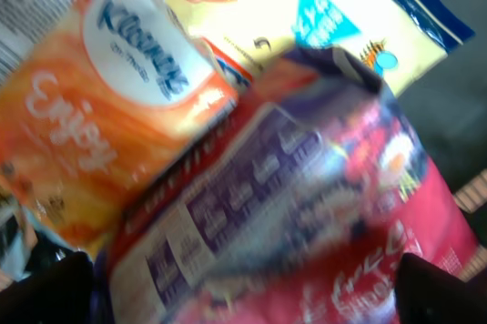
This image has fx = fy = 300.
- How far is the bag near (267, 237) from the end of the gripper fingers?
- I estimate 2.9 centimeters.
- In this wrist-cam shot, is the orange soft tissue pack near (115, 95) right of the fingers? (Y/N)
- N.
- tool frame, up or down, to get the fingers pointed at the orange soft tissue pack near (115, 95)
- You'd move up.
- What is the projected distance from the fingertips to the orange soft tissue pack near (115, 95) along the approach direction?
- About 1.2 centimeters along the axis.
